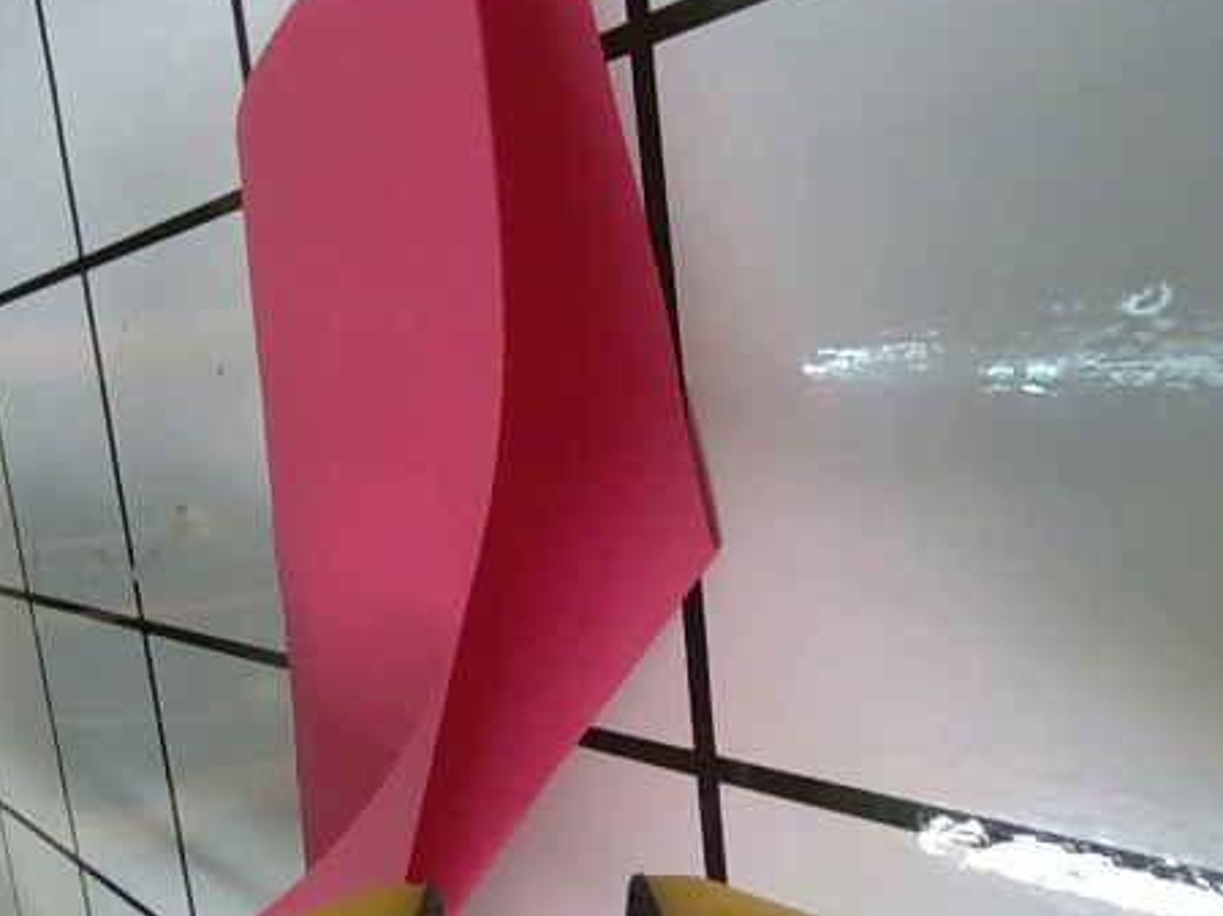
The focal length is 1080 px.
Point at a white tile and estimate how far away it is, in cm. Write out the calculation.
Location: (172, 303)
Opposite edges: (165, 242), (207, 631)
Size in the image = sqrt((207 - 165)**2 + (631 - 242)**2) = 391 px
Actual size ~ 9.5 cm
Depth = focal length * actual size / size in the image = 1080 * 9.5 / 391 = 26.2 cm
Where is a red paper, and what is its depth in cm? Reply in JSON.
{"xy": [444, 555], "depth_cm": 17.9}
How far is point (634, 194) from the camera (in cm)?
14.3
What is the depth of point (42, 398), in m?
0.330
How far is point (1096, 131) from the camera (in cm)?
10.2
